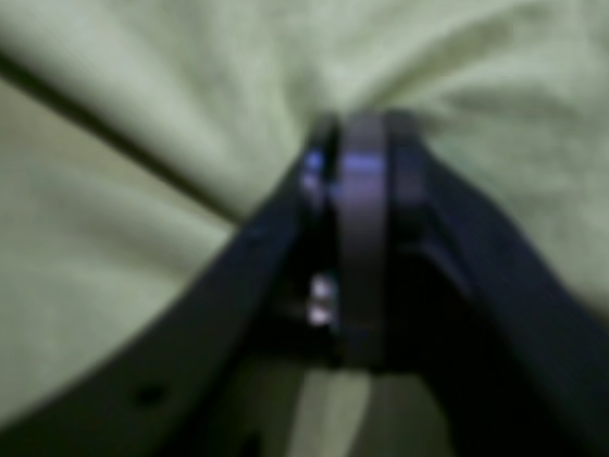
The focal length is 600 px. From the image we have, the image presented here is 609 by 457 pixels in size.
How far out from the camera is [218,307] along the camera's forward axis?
2.94 inches

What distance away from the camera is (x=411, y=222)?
0.293 ft

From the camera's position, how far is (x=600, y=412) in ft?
0.178

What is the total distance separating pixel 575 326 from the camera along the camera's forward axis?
0.214 ft

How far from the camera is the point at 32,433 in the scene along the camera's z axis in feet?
0.190

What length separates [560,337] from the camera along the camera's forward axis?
0.064 m

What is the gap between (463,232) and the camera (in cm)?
8.1

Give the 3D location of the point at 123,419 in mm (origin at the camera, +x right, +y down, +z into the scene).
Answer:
(-16, 18, 59)

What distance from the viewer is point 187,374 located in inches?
2.54

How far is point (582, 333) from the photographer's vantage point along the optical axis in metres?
0.064
